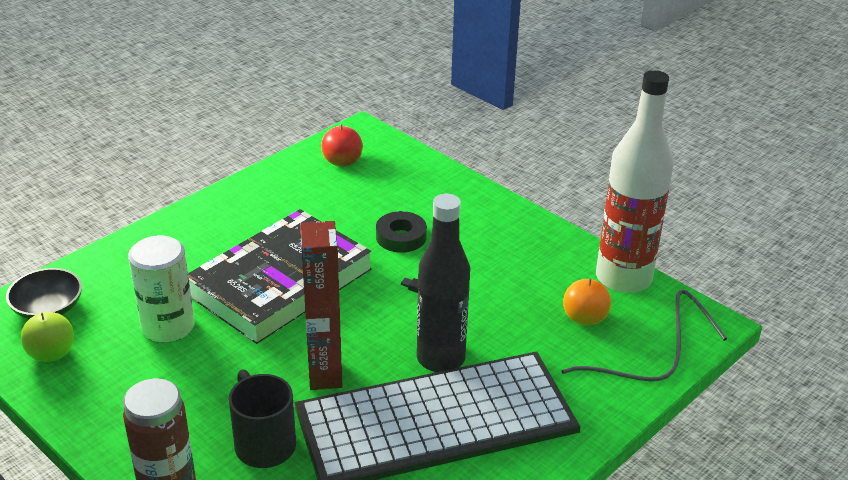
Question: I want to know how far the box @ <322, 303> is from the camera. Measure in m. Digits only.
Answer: 1.25

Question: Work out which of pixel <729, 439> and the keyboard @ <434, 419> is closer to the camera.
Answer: keyboard @ <434, 419>

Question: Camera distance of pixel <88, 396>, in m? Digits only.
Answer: 1.31

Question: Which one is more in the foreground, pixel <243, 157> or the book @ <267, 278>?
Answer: book @ <267, 278>

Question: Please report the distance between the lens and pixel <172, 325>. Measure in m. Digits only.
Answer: 1.37

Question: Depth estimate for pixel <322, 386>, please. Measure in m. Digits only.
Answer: 1.33

